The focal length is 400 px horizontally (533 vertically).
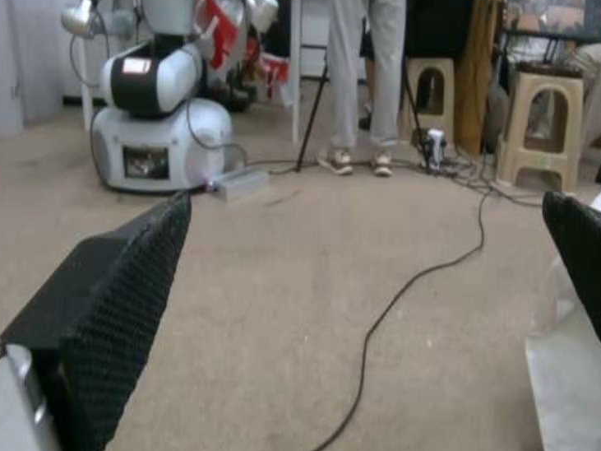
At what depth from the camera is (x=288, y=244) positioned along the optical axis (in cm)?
134.6

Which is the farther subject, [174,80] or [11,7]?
[11,7]

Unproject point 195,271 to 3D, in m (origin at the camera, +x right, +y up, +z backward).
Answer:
(-0.299, -0.100, -1.203)

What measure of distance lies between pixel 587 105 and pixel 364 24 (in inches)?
44.92

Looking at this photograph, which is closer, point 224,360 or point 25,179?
point 224,360

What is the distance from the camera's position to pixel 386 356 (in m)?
0.934

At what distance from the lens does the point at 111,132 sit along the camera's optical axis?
153.5 centimetres

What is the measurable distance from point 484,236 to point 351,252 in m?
0.513

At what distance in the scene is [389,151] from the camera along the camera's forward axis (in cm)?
190.7

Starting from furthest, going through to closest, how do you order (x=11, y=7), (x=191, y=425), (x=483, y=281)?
(x=11, y=7)
(x=483, y=281)
(x=191, y=425)

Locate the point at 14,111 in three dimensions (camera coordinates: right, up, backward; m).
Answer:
(-1.449, 0.439, -2.150)

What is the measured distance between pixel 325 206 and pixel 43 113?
5.867 ft

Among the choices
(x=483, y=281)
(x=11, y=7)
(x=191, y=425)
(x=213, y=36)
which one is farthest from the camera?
(x=11, y=7)

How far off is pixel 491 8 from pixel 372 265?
57.17 inches

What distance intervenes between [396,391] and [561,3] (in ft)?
5.129

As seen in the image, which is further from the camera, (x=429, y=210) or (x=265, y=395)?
(x=429, y=210)

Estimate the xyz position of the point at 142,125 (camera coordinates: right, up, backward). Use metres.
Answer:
(-0.582, 0.281, -1.541)

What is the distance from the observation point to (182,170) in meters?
1.577

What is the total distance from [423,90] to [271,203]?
1193mm

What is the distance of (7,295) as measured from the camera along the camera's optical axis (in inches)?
43.36

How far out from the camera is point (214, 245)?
132.6 cm

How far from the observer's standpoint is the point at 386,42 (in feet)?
5.637

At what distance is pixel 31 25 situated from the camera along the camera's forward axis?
2.231 m
